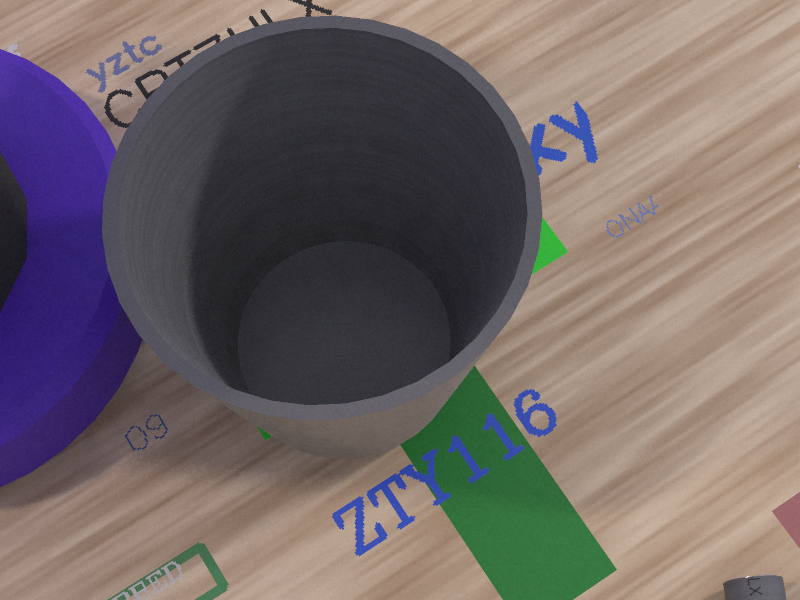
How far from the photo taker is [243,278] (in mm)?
344

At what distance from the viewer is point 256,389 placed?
0.343m

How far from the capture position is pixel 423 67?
0.283m

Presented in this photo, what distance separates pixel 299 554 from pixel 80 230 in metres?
0.098

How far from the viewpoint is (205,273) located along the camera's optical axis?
1.052ft

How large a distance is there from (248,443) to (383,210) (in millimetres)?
70

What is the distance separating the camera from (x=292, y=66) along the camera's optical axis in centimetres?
29.0

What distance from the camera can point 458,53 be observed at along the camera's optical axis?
38.1 centimetres

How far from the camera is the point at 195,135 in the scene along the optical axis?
291 millimetres

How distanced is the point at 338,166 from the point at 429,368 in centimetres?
5.9

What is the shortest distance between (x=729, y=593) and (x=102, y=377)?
163mm

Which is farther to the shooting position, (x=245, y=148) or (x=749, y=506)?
(x=749, y=506)

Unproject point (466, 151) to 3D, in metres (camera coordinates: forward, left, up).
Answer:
(0.294, -0.015, 0.033)

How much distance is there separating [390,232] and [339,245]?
0.017 m

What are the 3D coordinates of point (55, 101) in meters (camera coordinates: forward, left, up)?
(0.338, 0.088, 0.051)

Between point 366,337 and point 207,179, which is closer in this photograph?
point 207,179

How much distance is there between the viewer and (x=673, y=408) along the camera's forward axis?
344mm

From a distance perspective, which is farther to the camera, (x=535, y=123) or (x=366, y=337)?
(x=535, y=123)

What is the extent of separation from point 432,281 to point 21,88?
0.118 m

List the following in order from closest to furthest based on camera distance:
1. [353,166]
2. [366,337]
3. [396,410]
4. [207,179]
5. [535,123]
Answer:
[396,410]
[207,179]
[353,166]
[366,337]
[535,123]

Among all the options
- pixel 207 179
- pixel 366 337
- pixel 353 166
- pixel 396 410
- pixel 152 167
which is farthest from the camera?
pixel 366 337

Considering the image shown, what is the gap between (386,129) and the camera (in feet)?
1.012

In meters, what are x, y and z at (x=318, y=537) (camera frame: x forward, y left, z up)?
(0.334, 0.021, -0.060)
